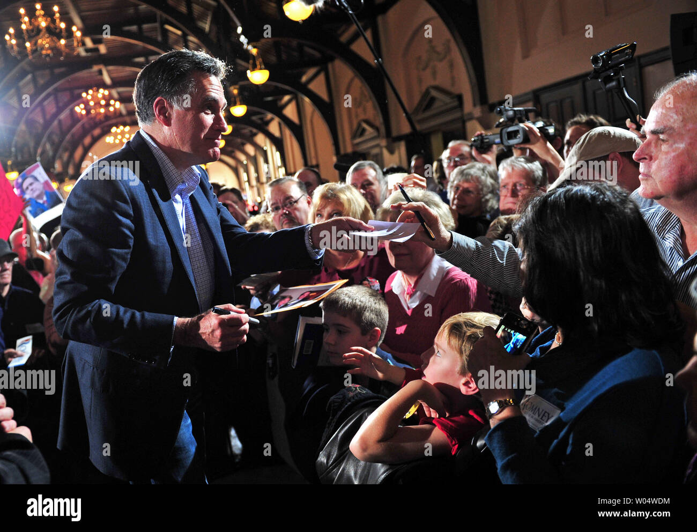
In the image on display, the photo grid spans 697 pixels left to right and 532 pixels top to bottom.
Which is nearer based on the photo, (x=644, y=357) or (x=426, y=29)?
(x=644, y=357)

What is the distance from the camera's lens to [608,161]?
2.16 m

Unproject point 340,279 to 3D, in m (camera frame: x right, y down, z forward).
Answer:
(-0.04, 0.06, 2.76)

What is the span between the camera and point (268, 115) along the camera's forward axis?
21406 millimetres

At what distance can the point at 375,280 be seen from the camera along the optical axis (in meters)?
2.64

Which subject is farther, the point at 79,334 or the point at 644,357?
the point at 79,334

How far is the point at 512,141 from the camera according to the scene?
3.11m

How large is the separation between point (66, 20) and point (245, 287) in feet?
43.5

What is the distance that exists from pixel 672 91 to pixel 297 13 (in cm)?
449

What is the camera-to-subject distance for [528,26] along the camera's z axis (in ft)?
21.8

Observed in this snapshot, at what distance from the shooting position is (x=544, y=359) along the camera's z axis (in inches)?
51.8

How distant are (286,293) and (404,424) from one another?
2.21ft

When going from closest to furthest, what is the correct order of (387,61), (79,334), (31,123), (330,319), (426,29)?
1. (79,334)
2. (330,319)
3. (426,29)
4. (387,61)
5. (31,123)

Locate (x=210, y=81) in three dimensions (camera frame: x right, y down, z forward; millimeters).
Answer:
(-399, -532, 1688)

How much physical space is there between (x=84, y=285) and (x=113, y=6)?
502 inches

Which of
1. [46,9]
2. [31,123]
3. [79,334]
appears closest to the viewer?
[79,334]

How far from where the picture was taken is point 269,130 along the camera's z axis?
2242cm

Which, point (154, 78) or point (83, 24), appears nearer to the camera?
point (154, 78)

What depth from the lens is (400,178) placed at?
3715mm

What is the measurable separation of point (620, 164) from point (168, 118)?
1.61 metres

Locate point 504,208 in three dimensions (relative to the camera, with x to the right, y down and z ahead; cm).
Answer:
(85, -31, 317)

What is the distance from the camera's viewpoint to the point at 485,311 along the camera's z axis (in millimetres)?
2285

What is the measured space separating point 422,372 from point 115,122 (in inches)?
1103
